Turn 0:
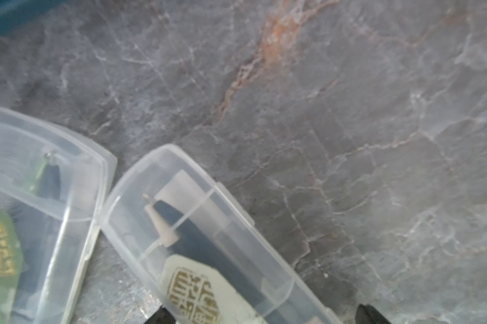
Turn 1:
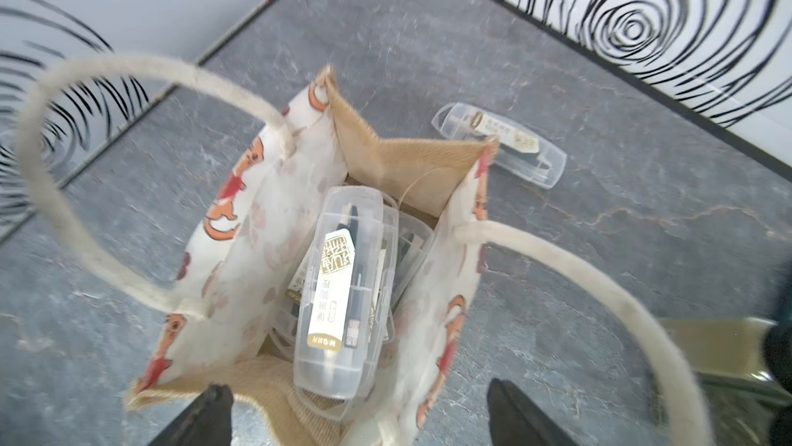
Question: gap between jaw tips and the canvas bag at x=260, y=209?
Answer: Something like 17 centimeters.

